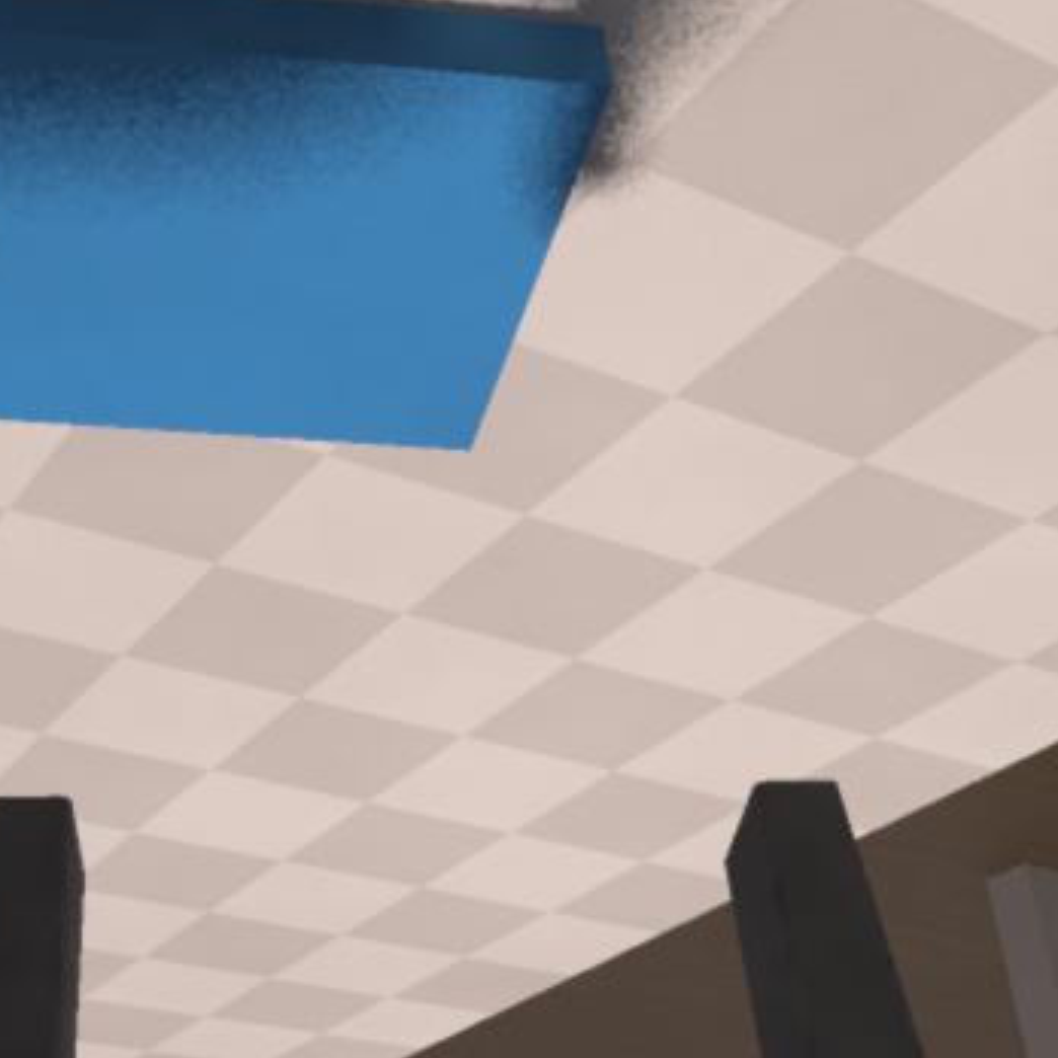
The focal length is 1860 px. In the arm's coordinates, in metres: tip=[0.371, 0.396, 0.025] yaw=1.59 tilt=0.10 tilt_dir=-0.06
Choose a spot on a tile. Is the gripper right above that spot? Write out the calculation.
Tile: at (250, 205)
Going straight down, the gripper lands at: (380, 277)
Gap right in the picture ≈ -0.011 m
Gap up in the picture ≈ 0.009 m
Picture right, in the arm's axes = (cos(yaw), sin(yaw)) = (cos(1.59), sin(1.59)) = (-0.019, 1.000)
Picture up, in the arm's axes = (-sin(yaw), cos(yaw)) = (-1.000, -0.019)
Move = gap right · picture right + gap up · picture up = -0.011 · (-0.019, 1.000) + 0.009 · (-1.000, -0.019) = (-0.009, -0.011) m
Target = tip + move = (0.371, 0.396) + (-0.009, -0.011) = (0.362, 0.385) m
Distance to move = √((-0.009)² + (-0.011)²) = 0.014 m
Lined up (within 0.02 m)? 0.014 < 0.02, so yes
